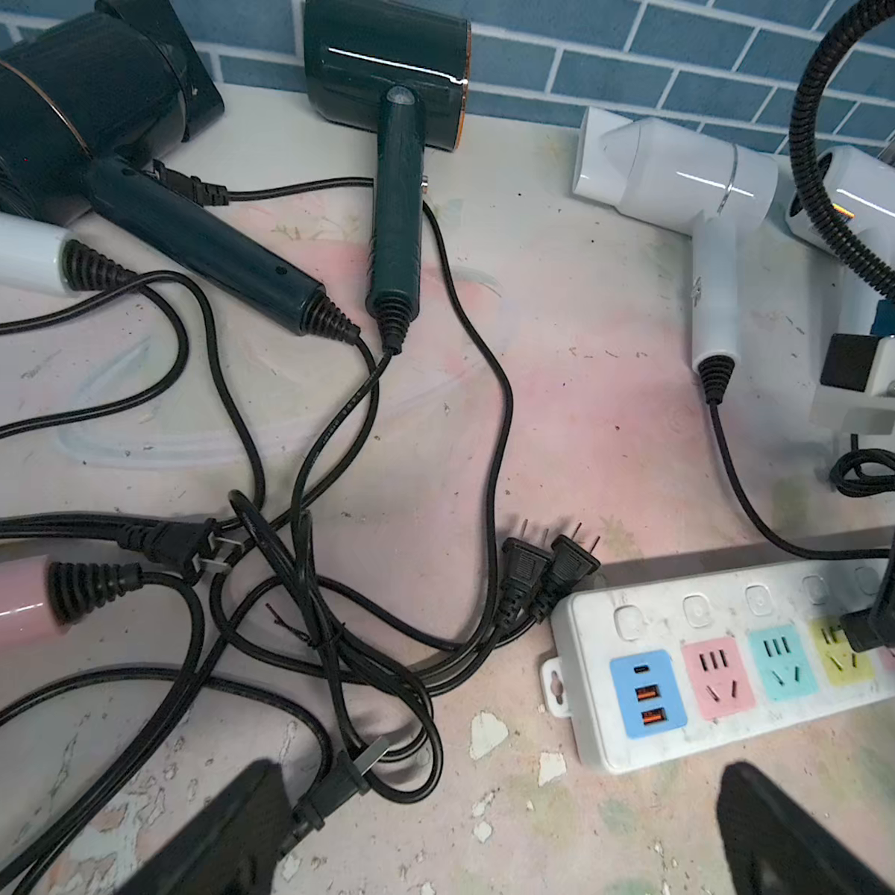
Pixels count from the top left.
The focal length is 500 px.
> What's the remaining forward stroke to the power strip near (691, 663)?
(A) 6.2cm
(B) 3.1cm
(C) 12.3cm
C
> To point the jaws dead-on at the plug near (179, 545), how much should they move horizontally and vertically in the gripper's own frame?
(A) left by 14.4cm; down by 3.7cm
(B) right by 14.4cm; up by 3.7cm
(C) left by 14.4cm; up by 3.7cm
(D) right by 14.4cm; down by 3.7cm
A
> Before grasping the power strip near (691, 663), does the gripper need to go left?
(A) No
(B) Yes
A
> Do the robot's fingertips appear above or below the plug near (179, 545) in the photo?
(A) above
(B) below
B
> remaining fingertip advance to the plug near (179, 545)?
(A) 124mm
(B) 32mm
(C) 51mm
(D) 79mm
A
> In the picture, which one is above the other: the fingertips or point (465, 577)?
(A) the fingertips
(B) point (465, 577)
B
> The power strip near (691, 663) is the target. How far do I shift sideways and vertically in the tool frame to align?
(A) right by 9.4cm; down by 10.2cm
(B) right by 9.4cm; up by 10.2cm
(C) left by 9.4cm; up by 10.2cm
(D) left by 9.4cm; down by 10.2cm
A
